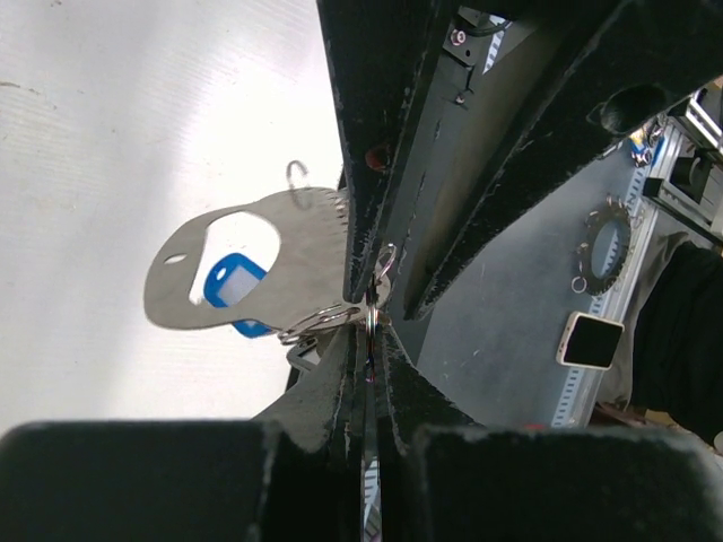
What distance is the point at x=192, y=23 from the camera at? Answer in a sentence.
The range from the camera to the point at x=192, y=23 is 12.8 in.
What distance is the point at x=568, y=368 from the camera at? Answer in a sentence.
The range from the camera to the point at x=568, y=368 is 28.2 in.
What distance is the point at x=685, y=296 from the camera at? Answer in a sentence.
The range from the camera to the point at x=685, y=296 is 38.6 in.
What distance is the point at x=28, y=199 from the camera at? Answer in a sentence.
The range from the camera to the point at x=28, y=199 is 11.6 in.
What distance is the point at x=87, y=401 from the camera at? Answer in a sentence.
The range from the camera to the point at x=87, y=401 is 13.4 in.
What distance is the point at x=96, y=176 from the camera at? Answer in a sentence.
The range from the camera to the point at x=96, y=176 is 12.3 in.
